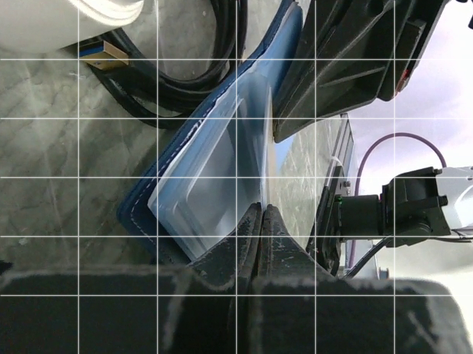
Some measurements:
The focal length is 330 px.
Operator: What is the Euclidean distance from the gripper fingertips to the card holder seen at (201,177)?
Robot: 0.034 m
